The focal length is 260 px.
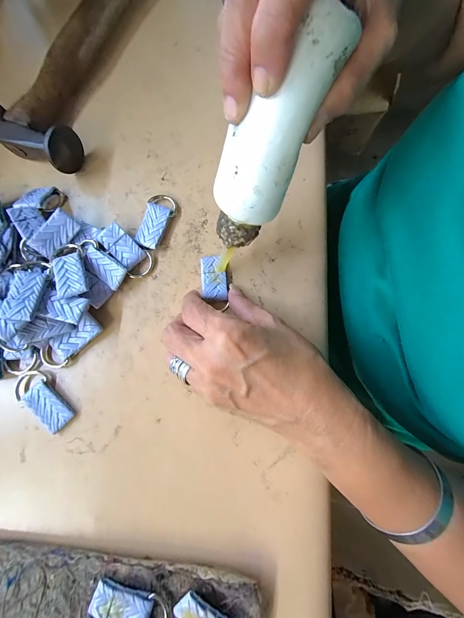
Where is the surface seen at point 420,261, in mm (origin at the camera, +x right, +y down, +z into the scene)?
(118, -30, 163)

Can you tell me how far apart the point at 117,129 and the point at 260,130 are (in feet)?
0.59

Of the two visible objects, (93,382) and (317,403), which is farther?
(93,382)

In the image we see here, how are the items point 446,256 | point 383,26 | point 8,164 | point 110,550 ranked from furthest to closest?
point 8,164
point 110,550
point 446,256
point 383,26

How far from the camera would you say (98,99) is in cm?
24.3

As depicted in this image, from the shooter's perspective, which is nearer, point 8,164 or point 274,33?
point 274,33

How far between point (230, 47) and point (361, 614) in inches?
29.74

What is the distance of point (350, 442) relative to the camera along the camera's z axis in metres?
0.14

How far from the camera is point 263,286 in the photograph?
0.695 ft

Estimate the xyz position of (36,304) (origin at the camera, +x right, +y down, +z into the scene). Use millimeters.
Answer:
(-136, -3, 181)

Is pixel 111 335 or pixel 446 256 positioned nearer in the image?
pixel 446 256

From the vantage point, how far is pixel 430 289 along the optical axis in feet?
0.51

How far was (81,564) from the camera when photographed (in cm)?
17.1

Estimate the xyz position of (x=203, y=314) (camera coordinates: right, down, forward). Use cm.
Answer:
(-1.7, 0.3, 15.4)

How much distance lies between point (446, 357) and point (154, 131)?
286mm

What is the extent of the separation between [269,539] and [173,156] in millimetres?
308

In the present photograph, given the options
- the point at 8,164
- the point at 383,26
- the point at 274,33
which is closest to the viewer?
the point at 274,33

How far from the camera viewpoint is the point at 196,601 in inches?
6.34

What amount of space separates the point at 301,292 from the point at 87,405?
7.29 inches

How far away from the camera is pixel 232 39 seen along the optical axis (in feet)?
0.35

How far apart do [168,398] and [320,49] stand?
212 millimetres

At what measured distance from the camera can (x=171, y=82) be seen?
24.9 centimetres

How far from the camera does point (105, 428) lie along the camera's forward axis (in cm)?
19.2
